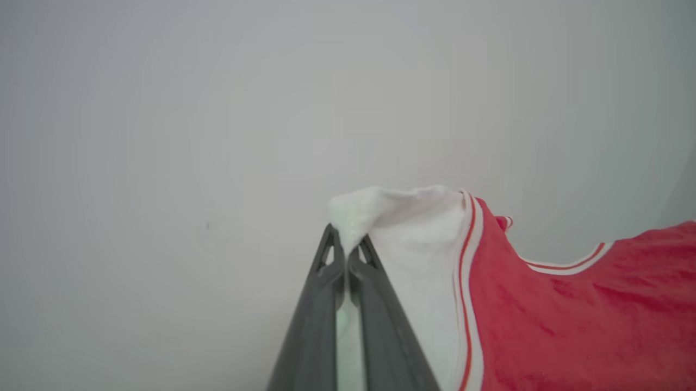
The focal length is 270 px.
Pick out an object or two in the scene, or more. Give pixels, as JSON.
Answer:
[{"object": "shirt", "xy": [571, 320]}, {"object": "white sleeve", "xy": [413, 239]}]

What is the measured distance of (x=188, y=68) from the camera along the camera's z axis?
11.03 inches

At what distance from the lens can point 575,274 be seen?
258 millimetres

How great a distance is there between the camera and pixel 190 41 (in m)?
0.278
